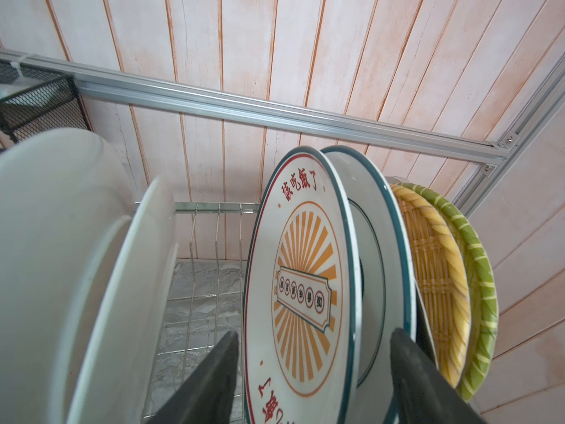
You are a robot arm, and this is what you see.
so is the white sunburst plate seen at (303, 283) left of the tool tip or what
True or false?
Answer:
true
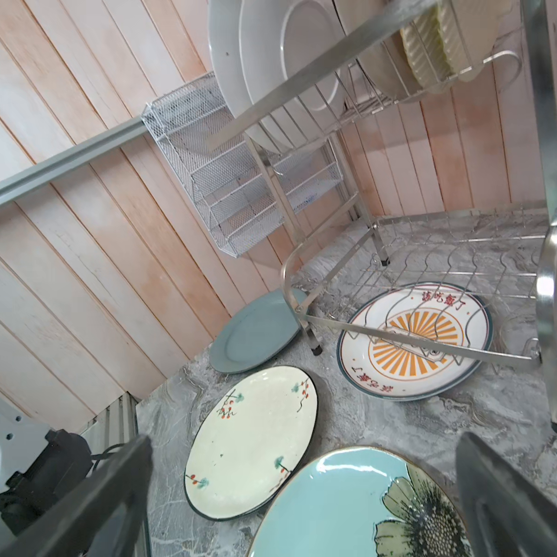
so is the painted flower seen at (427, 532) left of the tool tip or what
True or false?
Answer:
false
